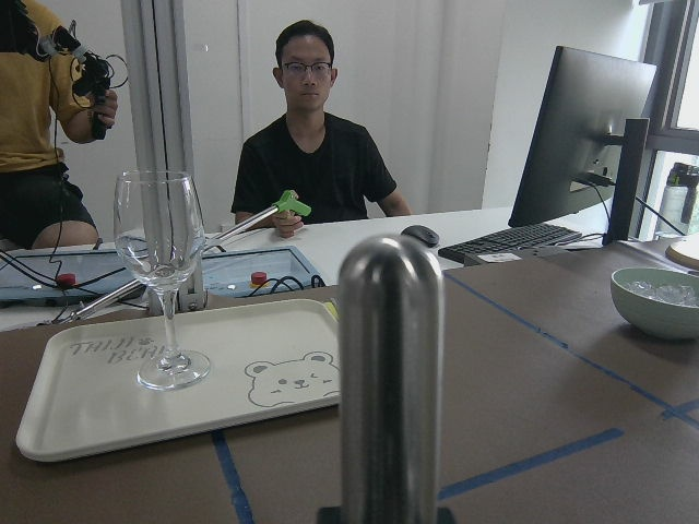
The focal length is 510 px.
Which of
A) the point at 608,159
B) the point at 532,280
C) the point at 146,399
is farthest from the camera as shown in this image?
the point at 608,159

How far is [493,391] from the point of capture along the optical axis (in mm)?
495

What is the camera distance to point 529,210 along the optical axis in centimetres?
95.3

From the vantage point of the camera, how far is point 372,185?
5.780 feet

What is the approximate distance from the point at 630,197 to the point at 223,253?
0.847m

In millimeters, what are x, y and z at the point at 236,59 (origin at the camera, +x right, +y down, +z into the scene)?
(-540, -978, 2416)

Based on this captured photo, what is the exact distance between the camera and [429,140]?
2.605 metres

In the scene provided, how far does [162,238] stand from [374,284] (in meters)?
0.378

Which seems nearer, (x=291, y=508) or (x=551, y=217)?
(x=291, y=508)

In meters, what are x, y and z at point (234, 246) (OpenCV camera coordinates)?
(-0.282, -0.046, 1.236)

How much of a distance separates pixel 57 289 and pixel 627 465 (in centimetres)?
89.2

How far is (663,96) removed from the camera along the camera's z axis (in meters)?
2.592

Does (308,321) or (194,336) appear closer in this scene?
(194,336)

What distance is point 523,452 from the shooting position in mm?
412

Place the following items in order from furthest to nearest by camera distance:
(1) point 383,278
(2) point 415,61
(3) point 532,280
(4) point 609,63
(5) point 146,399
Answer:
(2) point 415,61
(4) point 609,63
(3) point 532,280
(5) point 146,399
(1) point 383,278

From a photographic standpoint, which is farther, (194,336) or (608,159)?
(608,159)

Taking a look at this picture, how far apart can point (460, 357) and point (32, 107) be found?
4.972 ft

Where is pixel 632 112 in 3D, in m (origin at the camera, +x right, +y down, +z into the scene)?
(0.638, -0.343, 1.143)

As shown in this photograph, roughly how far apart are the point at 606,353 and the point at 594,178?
2.105ft

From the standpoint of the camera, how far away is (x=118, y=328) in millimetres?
580

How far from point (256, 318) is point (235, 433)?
220 millimetres

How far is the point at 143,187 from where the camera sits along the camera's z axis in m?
0.421

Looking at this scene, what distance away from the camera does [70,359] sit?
523 mm
